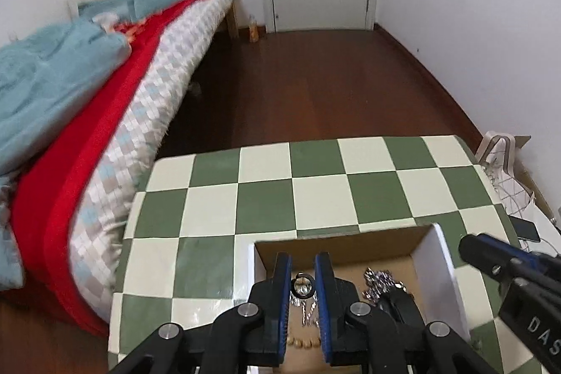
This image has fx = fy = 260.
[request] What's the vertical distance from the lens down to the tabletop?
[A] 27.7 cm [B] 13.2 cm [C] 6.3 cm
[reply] [A] 27.7 cm
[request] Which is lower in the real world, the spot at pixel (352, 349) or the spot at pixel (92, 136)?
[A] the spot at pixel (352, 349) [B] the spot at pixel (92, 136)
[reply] [B] the spot at pixel (92, 136)
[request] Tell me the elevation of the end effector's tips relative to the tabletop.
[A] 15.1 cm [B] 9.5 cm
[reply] [A] 15.1 cm
